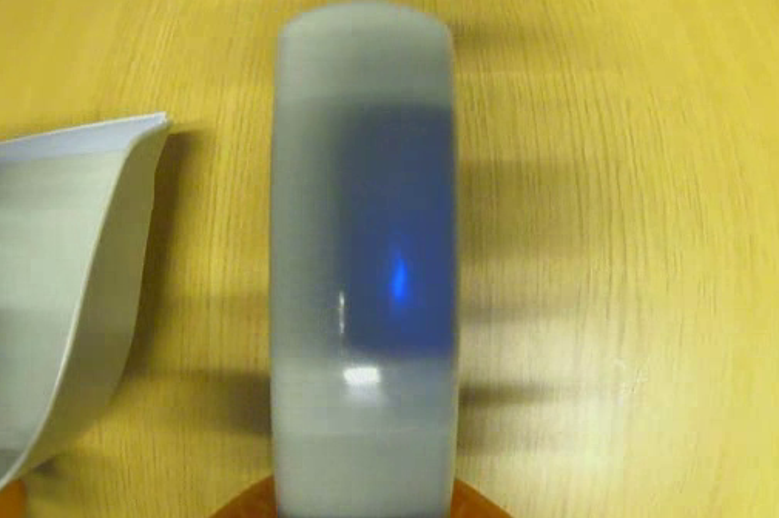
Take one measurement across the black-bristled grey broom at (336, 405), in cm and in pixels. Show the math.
Physical size: about 3.5 cm
Edges: (272, 405), (455, 405)
Size in the image = 455 - 272 = 183 px
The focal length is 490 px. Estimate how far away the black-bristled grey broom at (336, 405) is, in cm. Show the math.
Distance from the camera = focal length * physical size / size in the image = 490 * 3.5 / 183 = 9.4 cm
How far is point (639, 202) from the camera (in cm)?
16.8
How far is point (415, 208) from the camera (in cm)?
8.6
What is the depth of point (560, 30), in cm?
17.6
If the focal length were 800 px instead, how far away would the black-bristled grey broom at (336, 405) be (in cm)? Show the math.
Distance from the camera = focal length * physical size / size in the image = 800 * 3.5 / 183 = 15.3 cm
